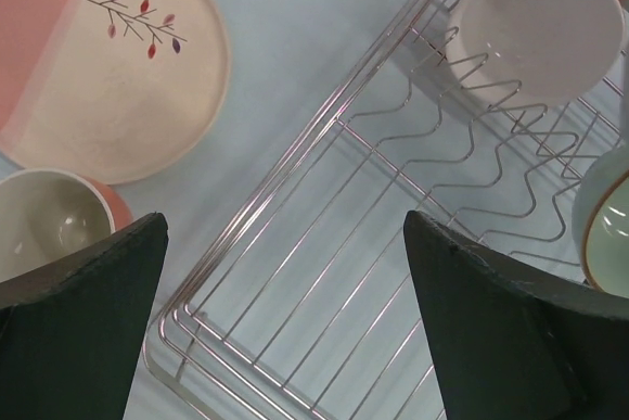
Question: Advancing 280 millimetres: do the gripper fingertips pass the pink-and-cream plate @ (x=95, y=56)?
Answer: yes

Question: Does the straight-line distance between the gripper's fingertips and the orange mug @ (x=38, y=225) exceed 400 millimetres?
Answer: no

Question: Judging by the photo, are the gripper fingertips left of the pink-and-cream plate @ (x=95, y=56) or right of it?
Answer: right

